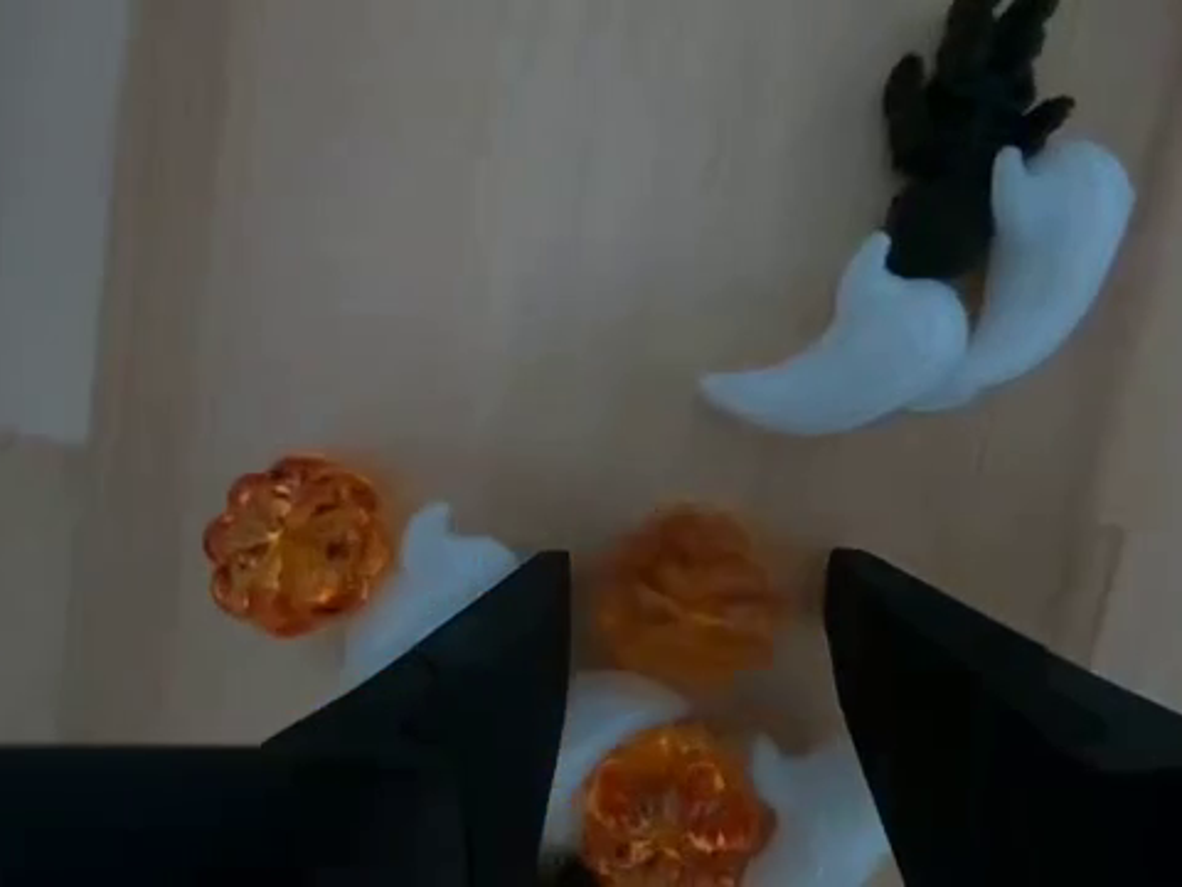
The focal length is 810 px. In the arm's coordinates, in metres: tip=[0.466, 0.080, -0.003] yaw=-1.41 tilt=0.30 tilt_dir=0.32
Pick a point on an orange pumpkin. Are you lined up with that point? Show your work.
Orange pumpkin: pixel (683, 592)
Where the gripper would land: (696, 583)
Error right in the image ≈ -0.002 m
Error up in the image ≈ -0.001 m
Image right, in the arm's axes = (cos(yaw), sin(yaw)) = (cos(-1.41), sin(-1.41)) = (0.160, -0.987)
Image up, in the arm's axes = (-sin(yaw), cos(yaw)) = (0.987, 0.160)
Move = error right × image right + error up × image up = -0.002 × (0.160, -0.987) + (-0.001) × (0.987, 0.160) = (-0.001, 0.002) m
Target = tip + move = (0.466, 0.080) + (-0.001, 0.002) = (0.465, 0.082) m
Distance to move = √((-0.001)² + 0.002²) = 0.002 m
Lined up (within 0.02 m)? 0.002 < 0.02, so yes
